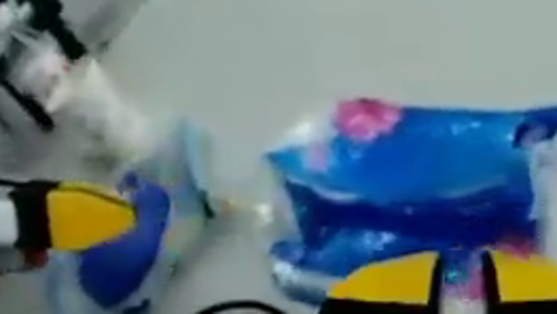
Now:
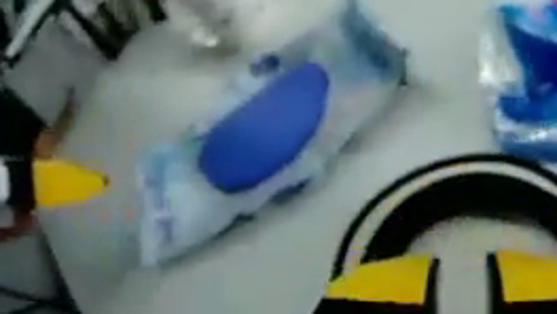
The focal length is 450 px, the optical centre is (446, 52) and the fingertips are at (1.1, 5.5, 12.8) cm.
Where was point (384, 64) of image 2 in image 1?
[198, 197]
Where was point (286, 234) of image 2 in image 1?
out of view
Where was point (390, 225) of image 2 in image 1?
out of view
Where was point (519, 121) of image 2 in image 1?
[293, 266]
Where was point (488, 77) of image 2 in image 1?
[266, 222]
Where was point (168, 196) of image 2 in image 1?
[61, 302]
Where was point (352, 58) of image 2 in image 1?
[184, 184]
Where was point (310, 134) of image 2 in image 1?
[151, 260]
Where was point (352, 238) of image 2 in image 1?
out of view
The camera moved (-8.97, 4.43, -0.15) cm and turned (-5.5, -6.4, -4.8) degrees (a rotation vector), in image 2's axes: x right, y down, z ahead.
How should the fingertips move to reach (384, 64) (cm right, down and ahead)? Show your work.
Same point in image 1: (198, 197)
Lens distortion: too large to triangulate
Estimated depth ≈ 24.6 cm
Right of the camera = (x - centre x) × depth / focal length = (384 - 446) × 24.6 / 450 = -3.4 cm
Down from the camera = (y - centre y) × depth / focal length = (64 - 52) × 24.6 / 450 = 0.7 cm
From the fingertips = (right, down, depth) - fingertips = (-3.4, 0.7, 24.6) - (1.1, 5.5, 12.8) = (-4.5, -4.8, 11.8) cm
Between the fingers? no
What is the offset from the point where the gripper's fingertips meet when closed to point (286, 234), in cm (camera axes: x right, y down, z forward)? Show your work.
Same point in image 1: out of view, so can't triangulate
Estimated depth ≈ 21.1 cm
Right of the camera ≈ -8.4 cm
Down from the camera ≈ 9.5 cm
From the fingertips = (right, down, depth) - fingertips = (-8.4, 9.5, 21.1) - (1.1, 5.5, 12.8) = (-9.5, 4.0, 8.3) cm
Between the fingers? no
